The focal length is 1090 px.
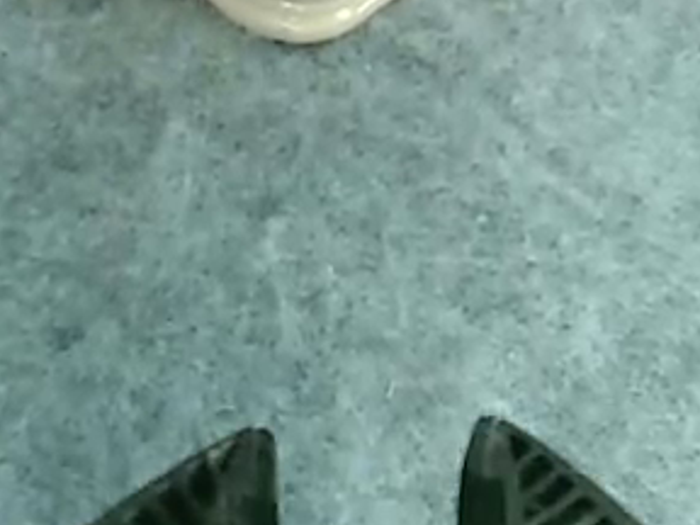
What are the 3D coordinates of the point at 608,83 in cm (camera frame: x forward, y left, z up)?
(21.5, -5.1, 3.5)

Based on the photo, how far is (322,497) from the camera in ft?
0.552

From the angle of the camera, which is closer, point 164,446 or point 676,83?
point 164,446

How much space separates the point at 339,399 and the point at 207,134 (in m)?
0.051

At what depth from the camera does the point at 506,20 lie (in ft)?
0.706

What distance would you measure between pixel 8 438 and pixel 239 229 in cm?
4.9

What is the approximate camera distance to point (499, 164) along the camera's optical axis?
20.1 centimetres

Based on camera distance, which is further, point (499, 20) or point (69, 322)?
point (499, 20)

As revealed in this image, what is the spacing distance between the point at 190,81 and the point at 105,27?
0.058 feet

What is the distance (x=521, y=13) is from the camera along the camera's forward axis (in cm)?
21.7

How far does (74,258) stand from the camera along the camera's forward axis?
0.174 metres

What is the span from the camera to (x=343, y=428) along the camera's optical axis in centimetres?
17.3

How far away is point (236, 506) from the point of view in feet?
0.382

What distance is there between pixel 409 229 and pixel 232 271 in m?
0.032

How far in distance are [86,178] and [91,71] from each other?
2.1 cm

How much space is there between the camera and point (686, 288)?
0.199 metres

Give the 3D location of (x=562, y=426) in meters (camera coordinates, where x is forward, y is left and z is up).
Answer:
(0.182, -0.035, -0.027)

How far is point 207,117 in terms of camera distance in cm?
19.0

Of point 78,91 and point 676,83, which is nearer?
point 78,91

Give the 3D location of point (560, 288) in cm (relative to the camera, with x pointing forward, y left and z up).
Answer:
(19.3, -3.7, -0.4)
